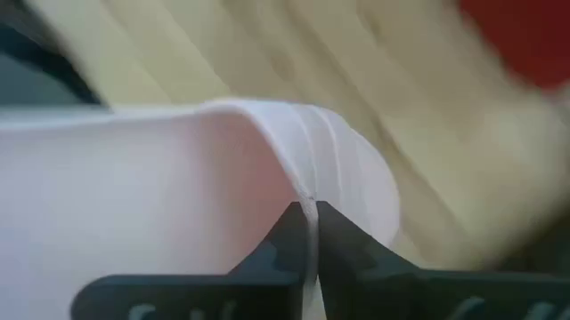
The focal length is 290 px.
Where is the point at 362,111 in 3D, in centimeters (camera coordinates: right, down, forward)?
(7.2, -4.6, 25.9)

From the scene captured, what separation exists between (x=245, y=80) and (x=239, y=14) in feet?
0.20

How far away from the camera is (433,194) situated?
0.26 m

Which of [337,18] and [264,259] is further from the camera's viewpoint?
[337,18]

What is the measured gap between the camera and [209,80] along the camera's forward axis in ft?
0.85

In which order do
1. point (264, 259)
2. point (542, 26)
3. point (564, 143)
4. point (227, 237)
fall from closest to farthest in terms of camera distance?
point (264, 259) < point (227, 237) < point (542, 26) < point (564, 143)

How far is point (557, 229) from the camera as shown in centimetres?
25.6

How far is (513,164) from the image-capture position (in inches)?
10.15

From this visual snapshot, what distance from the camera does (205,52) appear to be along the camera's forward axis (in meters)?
0.26

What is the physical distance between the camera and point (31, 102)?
26.2cm

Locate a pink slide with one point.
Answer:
(178, 196)

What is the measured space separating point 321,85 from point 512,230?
0.712 ft

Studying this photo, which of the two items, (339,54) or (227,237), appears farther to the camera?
(339,54)

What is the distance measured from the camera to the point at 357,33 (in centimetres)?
25.9

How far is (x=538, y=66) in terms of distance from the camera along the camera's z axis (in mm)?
228

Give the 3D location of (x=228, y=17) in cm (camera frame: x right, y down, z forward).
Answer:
(-4.9, -13.2, 26.0)

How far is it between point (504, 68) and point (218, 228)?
27.8 centimetres

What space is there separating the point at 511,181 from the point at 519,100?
0.07 metres
